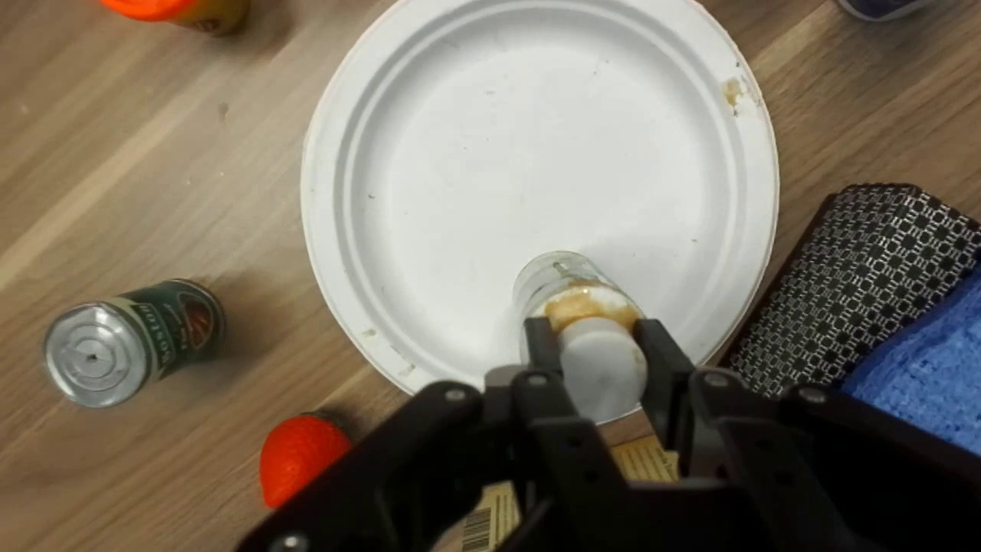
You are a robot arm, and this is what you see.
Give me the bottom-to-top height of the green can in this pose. 6.5cm.
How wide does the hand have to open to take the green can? 3.8cm.
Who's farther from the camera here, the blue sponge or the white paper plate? The white paper plate.
